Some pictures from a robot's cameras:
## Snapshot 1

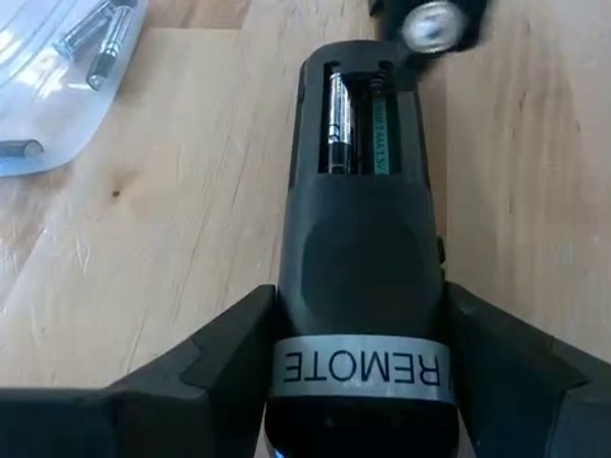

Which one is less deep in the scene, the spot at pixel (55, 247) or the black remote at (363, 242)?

black remote at (363, 242)

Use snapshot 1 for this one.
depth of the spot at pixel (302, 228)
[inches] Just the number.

4

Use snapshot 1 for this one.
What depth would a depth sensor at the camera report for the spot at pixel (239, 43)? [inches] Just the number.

7

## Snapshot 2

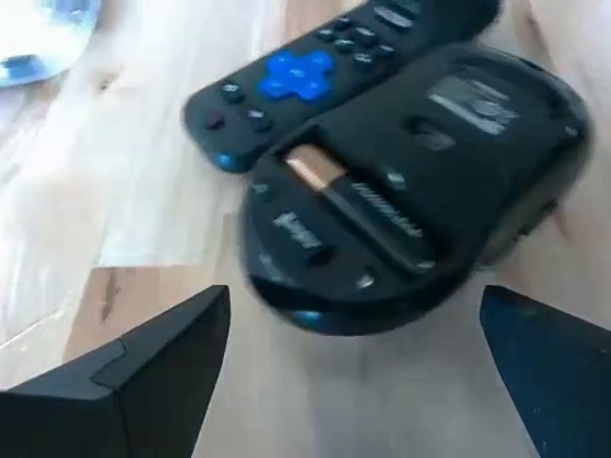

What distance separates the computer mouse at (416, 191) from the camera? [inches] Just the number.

4

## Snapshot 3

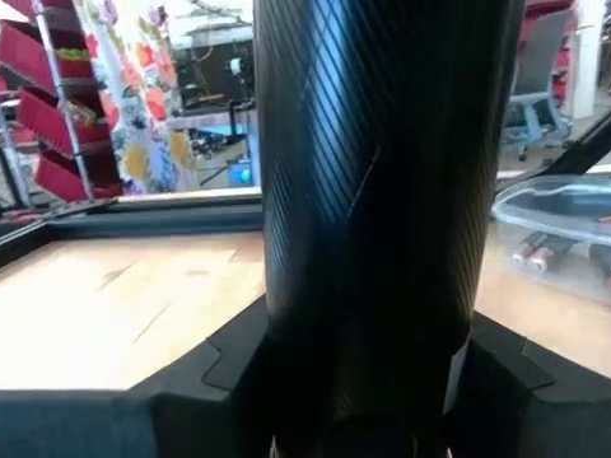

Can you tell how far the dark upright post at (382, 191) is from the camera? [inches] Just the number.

2

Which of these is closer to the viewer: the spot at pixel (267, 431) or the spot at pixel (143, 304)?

spot at pixel (267, 431)

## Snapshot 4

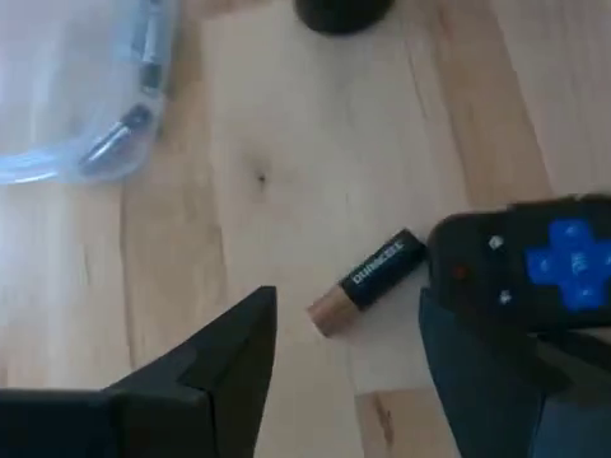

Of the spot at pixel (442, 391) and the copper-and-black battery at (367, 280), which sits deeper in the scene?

copper-and-black battery at (367, 280)

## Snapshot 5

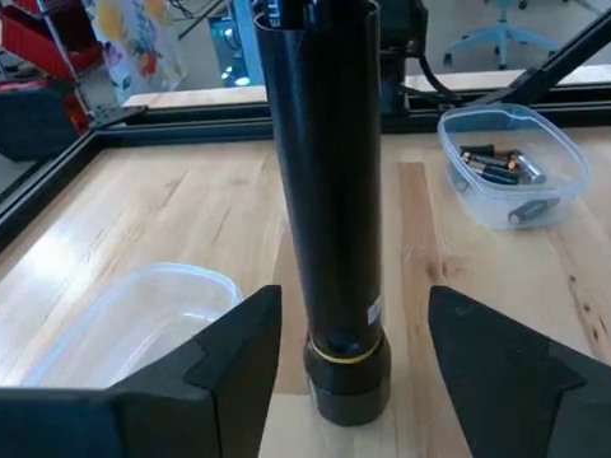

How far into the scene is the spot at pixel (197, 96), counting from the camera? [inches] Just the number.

24

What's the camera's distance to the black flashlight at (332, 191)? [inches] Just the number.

6

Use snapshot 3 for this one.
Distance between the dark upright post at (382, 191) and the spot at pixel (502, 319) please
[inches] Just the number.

8

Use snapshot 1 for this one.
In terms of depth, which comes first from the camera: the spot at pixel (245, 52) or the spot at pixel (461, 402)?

spot at pixel (461, 402)

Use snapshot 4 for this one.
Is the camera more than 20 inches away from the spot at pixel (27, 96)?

No.

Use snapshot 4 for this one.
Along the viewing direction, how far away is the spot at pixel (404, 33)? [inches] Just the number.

6

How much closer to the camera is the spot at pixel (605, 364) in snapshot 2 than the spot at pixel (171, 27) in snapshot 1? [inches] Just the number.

5

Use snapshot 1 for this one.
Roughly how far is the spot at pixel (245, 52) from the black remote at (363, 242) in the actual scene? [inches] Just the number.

5

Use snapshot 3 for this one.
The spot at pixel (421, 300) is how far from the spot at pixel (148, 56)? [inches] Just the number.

134

